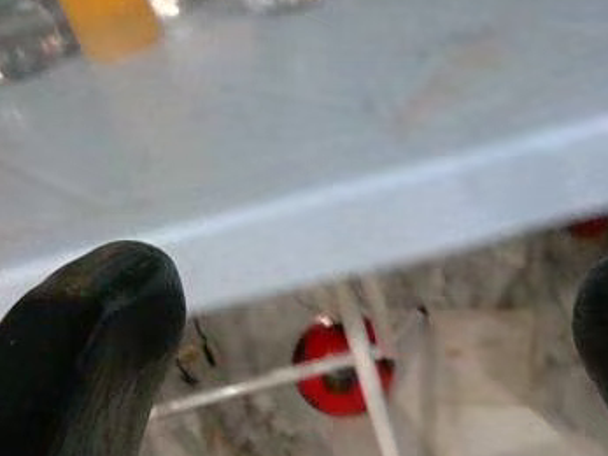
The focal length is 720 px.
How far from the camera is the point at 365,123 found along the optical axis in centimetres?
32.7

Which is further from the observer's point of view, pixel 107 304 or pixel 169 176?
pixel 169 176

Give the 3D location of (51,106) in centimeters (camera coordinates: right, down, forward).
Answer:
(-15.2, -7.3, 43.8)

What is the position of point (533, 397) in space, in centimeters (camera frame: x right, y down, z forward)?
(35.1, 25.8, 106.7)

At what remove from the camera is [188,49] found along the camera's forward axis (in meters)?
0.471

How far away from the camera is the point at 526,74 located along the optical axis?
1.082 ft

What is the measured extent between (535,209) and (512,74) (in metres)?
0.084

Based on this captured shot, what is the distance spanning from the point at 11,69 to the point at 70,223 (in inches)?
8.22

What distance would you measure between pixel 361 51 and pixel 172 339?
1.068 ft

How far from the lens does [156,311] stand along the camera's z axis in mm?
93

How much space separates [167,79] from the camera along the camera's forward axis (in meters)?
0.435

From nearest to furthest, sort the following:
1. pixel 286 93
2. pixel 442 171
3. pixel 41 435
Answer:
pixel 41 435 < pixel 442 171 < pixel 286 93

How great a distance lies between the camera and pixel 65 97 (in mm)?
446

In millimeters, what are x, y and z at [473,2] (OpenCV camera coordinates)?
(102, -135, 423)

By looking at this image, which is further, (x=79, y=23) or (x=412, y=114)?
(x=79, y=23)

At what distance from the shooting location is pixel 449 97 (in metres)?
0.328

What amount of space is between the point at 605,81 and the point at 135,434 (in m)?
0.278

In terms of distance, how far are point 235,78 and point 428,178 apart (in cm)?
17.6

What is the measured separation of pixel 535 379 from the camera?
109.2 cm

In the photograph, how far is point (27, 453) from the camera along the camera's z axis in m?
0.061

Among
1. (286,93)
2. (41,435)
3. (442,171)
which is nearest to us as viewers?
(41,435)

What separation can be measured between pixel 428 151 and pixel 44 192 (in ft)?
0.608

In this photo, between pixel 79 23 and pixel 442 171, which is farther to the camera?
pixel 79 23
